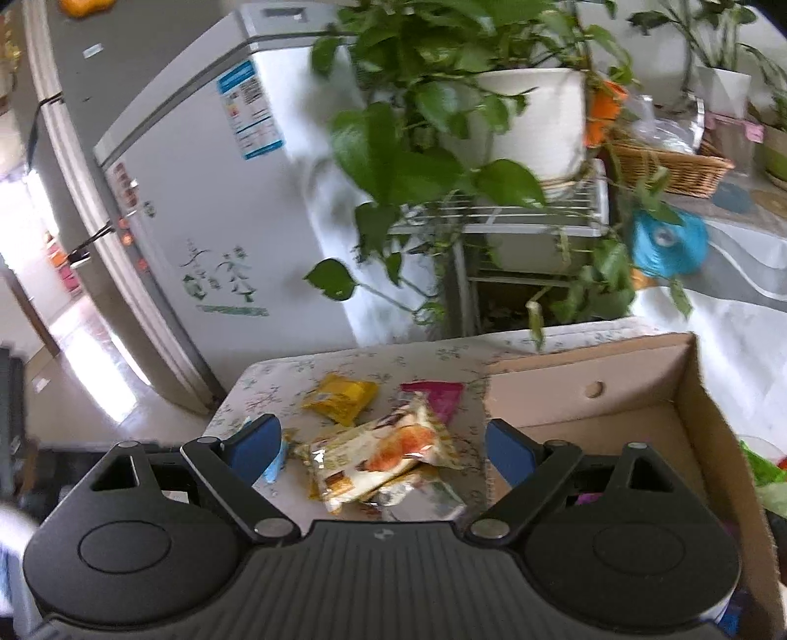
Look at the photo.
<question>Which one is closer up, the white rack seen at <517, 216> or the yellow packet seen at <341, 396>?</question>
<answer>the white rack</answer>
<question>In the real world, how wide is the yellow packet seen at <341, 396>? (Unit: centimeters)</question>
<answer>about 5.1 centimeters</answer>
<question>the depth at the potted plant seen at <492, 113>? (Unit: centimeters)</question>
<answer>about 24.8 centimeters</answer>
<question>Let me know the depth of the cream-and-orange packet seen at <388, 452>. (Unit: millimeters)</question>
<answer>about 272 millimeters</answer>
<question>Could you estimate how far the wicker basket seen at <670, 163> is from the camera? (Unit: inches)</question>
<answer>about 11.9 inches</answer>
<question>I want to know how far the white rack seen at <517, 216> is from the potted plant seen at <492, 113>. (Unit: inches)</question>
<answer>about 4.6 inches</answer>
